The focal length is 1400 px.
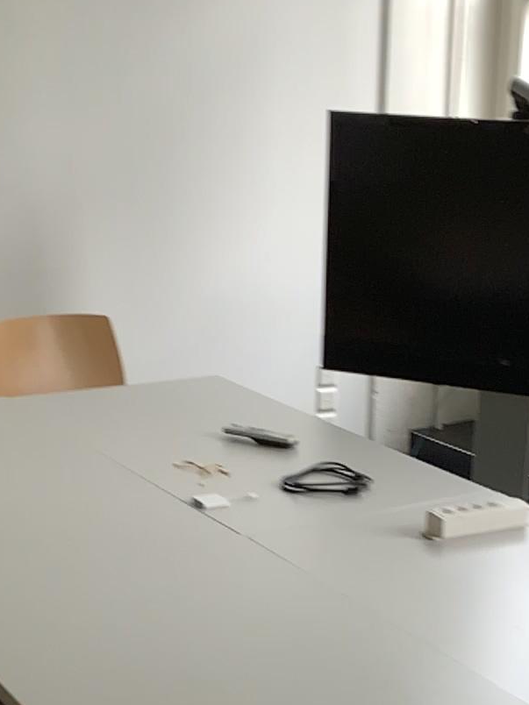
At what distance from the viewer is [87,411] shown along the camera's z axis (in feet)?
11.0

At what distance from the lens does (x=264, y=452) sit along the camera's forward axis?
3.08 meters

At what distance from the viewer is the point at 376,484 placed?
287 cm

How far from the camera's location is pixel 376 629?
2.13 meters

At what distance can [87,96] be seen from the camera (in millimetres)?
4731

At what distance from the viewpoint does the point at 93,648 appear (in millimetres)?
2044

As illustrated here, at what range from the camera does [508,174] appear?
14.3ft

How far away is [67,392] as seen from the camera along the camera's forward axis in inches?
149

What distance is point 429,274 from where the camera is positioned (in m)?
4.50
